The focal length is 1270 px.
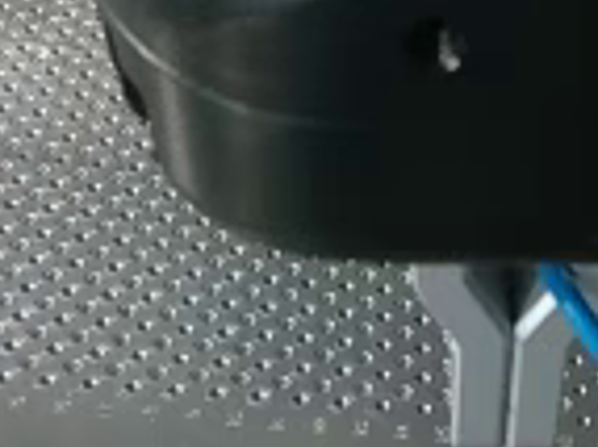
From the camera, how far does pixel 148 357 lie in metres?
0.624

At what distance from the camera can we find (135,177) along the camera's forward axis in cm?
72.3

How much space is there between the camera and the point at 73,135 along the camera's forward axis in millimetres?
746

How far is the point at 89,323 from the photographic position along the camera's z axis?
2.095 ft

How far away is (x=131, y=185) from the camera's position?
28.23 inches

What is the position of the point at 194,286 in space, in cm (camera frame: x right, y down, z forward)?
(-5.4, 3.3, 66.3)

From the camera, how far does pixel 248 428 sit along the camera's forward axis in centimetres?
59.5

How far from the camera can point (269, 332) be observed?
0.641 m

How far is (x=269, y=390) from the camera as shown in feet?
2.011

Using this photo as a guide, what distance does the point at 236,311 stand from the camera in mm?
652
